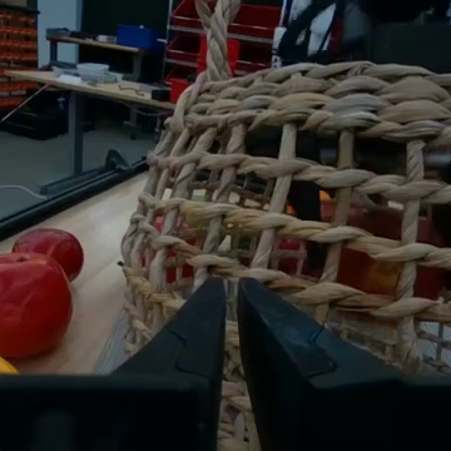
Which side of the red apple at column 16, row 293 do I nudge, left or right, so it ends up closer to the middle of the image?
left

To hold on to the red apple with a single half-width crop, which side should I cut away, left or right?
right

